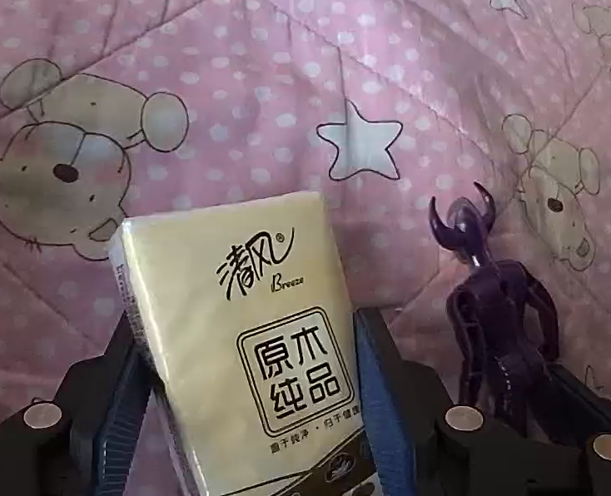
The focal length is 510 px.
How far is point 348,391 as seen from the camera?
0.364ft

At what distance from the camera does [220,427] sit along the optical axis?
0.096 metres

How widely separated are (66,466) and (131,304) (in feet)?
0.121

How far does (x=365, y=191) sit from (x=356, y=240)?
0.61 inches

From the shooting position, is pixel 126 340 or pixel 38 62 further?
pixel 38 62

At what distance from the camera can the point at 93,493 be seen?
0.068 metres

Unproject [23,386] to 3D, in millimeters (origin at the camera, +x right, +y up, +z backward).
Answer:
(-71, -38, -115)

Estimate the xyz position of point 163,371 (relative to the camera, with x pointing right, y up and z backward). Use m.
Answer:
(-0.026, -0.024, -0.094)

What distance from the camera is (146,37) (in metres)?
0.148

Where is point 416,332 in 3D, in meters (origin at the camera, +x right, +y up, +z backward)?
(0.034, -0.026, -0.151)

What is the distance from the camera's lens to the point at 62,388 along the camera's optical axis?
0.085m

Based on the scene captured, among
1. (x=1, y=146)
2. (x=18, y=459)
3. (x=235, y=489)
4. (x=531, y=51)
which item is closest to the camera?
(x=18, y=459)

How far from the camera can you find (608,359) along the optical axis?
17.7 centimetres

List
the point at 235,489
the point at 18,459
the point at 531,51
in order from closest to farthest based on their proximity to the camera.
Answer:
the point at 18,459 < the point at 235,489 < the point at 531,51

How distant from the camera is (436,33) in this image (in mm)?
175

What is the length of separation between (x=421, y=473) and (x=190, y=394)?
4.5 centimetres

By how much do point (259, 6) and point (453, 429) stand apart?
0.470 feet

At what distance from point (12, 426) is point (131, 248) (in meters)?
0.041

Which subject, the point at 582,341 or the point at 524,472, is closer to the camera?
the point at 524,472

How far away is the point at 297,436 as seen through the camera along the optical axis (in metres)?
0.103

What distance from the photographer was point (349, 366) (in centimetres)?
11.2

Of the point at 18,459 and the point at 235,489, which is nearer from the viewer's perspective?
the point at 18,459

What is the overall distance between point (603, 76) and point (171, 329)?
24.1cm
